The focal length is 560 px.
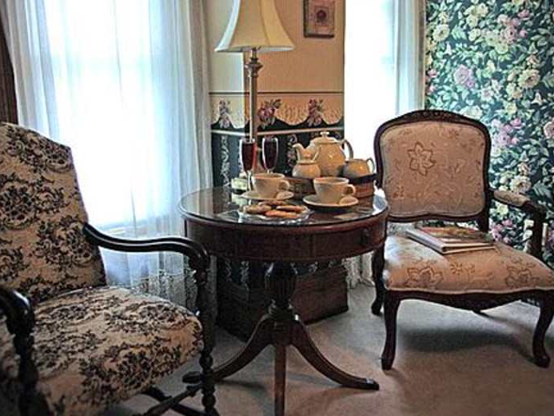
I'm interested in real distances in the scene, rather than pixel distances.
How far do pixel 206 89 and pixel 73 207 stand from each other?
0.99 metres

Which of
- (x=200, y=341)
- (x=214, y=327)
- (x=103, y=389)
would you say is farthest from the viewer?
(x=214, y=327)

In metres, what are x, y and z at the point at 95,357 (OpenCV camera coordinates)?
(-0.48, 0.39, 1.45)

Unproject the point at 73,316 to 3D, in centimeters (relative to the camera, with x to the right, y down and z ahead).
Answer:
(-61, 33, 167)

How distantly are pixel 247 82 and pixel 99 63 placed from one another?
0.65 meters

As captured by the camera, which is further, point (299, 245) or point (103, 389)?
point (299, 245)

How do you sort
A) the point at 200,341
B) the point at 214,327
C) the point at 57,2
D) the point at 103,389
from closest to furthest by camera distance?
1. the point at 103,389
2. the point at 200,341
3. the point at 57,2
4. the point at 214,327

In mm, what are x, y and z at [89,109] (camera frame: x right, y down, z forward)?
(-776, -410, 2303)

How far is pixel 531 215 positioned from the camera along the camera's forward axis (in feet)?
8.34

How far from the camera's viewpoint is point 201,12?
103 inches

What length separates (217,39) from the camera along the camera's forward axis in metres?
2.63

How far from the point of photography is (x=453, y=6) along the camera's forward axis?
322 centimetres

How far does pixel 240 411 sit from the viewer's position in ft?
6.78

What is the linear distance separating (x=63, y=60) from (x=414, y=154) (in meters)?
1.63

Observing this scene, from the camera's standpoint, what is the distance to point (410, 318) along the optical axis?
2872mm

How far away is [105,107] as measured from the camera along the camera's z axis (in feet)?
7.71

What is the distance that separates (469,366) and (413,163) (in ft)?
3.16

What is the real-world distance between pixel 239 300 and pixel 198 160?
2.30ft

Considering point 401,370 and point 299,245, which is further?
point 401,370

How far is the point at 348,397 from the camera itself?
216cm

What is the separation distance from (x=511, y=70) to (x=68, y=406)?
2.67 m

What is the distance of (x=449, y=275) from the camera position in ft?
7.55

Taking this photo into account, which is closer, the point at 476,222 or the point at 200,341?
the point at 200,341
